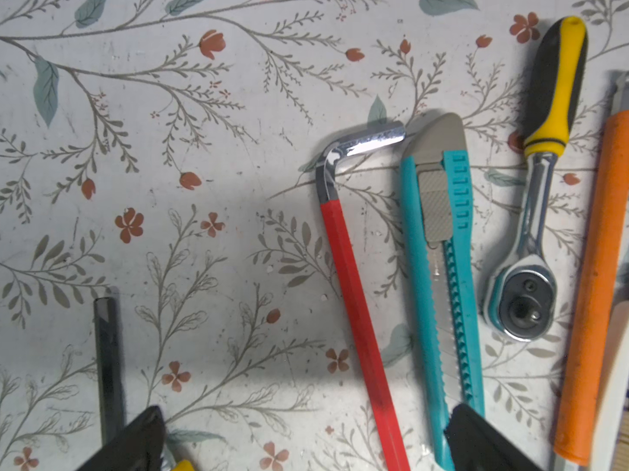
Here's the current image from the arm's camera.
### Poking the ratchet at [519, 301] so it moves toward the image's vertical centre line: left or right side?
right

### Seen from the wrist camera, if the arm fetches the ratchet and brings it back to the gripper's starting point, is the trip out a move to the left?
no

